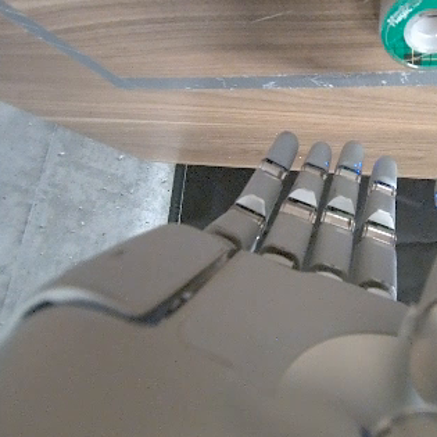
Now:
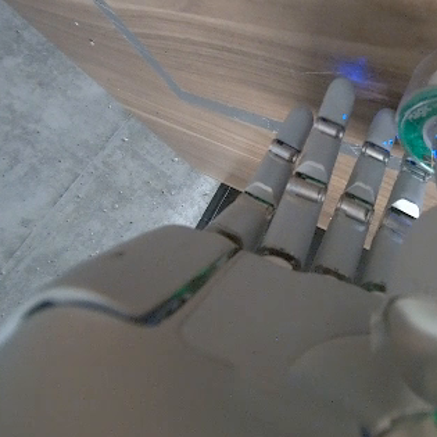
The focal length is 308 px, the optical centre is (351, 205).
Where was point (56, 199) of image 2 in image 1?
[19, 236]
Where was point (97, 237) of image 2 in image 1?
[78, 259]
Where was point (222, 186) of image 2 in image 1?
[178, 167]
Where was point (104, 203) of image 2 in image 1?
[69, 224]
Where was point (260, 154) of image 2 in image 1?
[217, 120]
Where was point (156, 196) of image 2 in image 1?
[116, 200]
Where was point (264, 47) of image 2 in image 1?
[210, 7]
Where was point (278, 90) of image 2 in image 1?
[230, 46]
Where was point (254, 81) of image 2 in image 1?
[203, 43]
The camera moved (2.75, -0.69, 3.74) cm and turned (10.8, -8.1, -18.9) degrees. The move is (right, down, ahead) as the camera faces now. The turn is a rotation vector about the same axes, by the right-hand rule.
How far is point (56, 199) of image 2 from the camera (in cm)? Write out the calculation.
Match in image 1: (19, 236)
Lens distortion: small
With the camera's turn undone = (19, 236) rotated by (-10.8, 8.1, 18.9) degrees = (98, 196)
Parallax in x = 98 - 56 = 42 px
Pixels from centre = 98 - 351 = -253 px
Depth = (focal length * move right - pixels from centre * move ahead) / parallax = (308 * 2.75 - (-253) * 3.74) / 42 = (847 - (-946.22)) / 42 = 1793.22 / 42 = 42.7 cm
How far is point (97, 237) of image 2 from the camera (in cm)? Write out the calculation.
Match in image 1: (78, 259)
Lens distortion: small
With the camera's turn undone = (78, 259) rotated by (-10.8, 8.1, 18.9) degrees = (131, 232)
Parallax in x = 131 - 97 = 34 px
Pixels from centre = 131 - 351 = -220 px
Depth = (focal length * move right - pixels from centre * move ahead) / parallax = (308 * 2.75 - (-220) * 3.74) / 34 = (847 - (-822.8)) / 34 = 1669.8 / 34 = 49.1 cm
